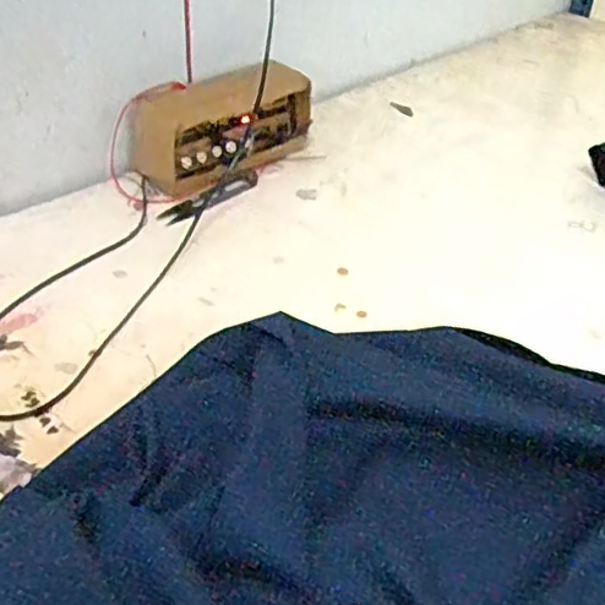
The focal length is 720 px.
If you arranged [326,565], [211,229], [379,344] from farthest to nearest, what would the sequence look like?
[211,229]
[379,344]
[326,565]

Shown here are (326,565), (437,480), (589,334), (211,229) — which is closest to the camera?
(326,565)

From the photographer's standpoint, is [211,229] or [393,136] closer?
[211,229]

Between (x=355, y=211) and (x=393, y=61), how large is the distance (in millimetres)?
337

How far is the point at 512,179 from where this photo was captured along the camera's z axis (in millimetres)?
751

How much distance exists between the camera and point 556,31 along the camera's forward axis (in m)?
1.075

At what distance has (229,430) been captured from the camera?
1.408 feet

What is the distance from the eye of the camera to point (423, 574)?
38.7 cm

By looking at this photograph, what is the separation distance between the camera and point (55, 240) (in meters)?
0.637

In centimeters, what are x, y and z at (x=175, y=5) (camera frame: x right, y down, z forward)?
(-12.0, -28.2, 68.2)

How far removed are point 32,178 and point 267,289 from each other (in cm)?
25.8

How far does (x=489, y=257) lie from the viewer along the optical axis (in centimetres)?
65.5

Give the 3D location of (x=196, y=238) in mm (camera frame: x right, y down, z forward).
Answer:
(-94, -57, 641)

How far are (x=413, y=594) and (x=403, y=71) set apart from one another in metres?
0.733

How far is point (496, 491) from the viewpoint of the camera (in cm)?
42.9

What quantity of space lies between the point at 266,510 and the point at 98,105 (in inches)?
17.59

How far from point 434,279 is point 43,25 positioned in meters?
0.402

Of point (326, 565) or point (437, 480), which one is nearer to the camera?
point (326, 565)

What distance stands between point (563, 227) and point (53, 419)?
0.487m

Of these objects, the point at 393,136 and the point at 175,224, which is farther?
the point at 393,136

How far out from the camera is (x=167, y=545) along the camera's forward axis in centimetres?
36.7

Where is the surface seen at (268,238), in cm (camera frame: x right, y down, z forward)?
(-3.0, -5.8, 65.0)

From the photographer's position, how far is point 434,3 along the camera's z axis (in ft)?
3.127
